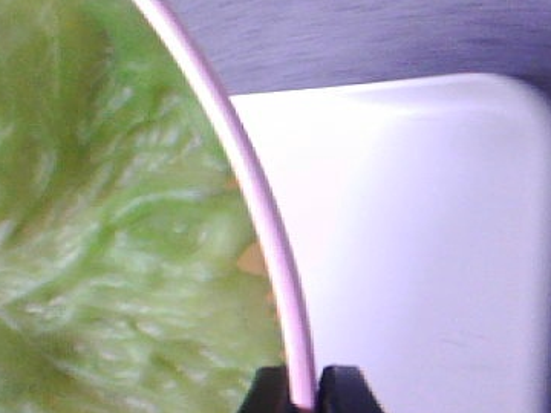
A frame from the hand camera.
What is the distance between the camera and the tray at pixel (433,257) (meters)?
0.285 meters

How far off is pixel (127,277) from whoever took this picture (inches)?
5.5 inches

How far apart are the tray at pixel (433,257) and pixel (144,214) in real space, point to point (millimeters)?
169 millimeters

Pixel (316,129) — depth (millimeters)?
341 millimeters

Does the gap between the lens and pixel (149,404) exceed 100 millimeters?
Yes

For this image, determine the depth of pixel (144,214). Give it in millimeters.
139 millimeters

